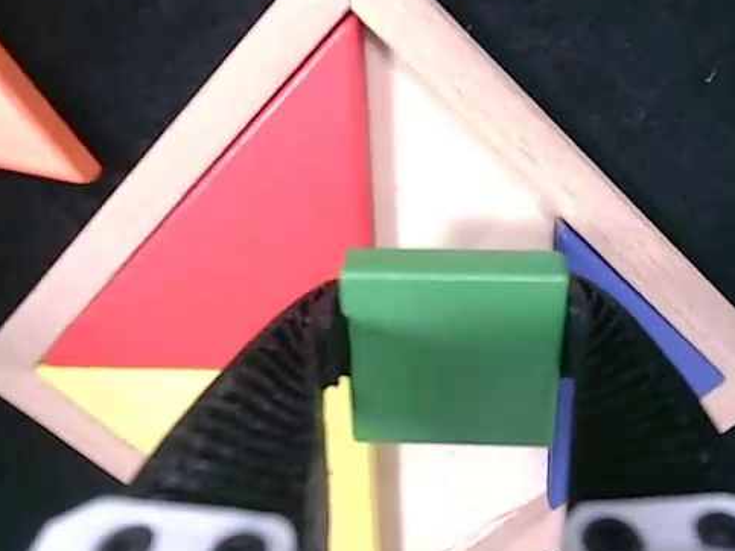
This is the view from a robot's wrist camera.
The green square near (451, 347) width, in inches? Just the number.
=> 1.4
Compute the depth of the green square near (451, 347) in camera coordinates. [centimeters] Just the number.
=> 11.9
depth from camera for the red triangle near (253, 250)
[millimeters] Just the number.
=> 132
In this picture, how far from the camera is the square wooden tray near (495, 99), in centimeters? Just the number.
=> 12.8
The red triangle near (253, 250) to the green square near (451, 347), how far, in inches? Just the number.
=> 1.7
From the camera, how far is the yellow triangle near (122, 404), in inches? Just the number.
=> 5.8
